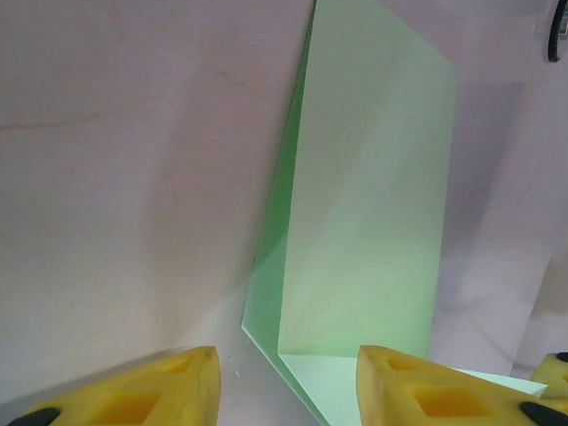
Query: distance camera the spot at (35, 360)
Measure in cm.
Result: roughly 7.1 centimeters
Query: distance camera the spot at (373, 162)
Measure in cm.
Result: roughly 12.9 centimeters
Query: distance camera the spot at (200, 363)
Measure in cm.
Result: roughly 8.0 centimeters
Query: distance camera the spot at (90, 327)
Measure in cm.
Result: roughly 7.8 centimeters
